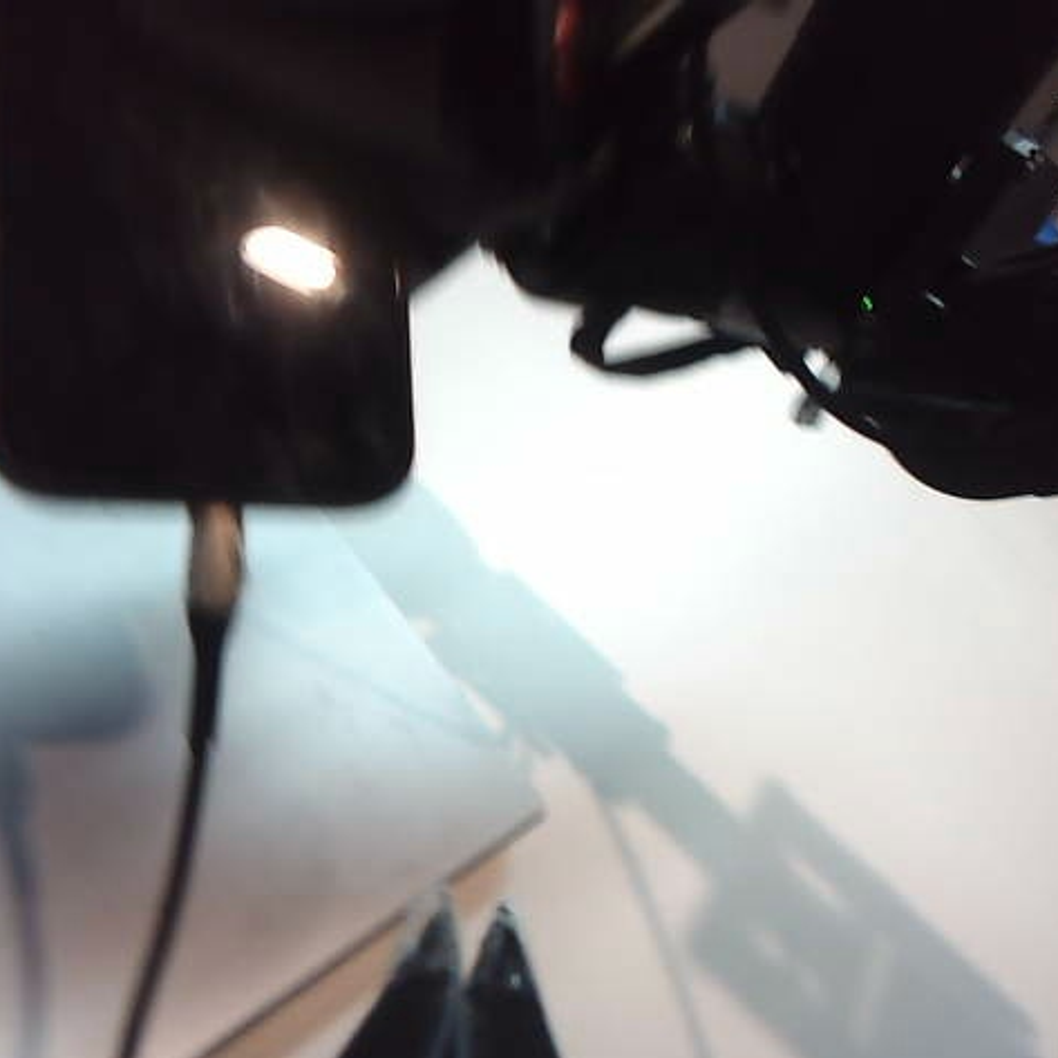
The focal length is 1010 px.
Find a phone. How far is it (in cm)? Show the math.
Location: (195, 274)
Edge pixels: (193, 63), (198, 497)
Size in pixels = √((198 - 193)² + (497 - 63)²) = 434 px
Physical size ≈ 8.7 cm
Depth = focal length · physical size / size in pixels = 1010 · 8.7 / 434 = 20.2 cm
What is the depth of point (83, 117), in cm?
18.7
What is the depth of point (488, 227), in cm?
22.1
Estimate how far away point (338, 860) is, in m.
0.28
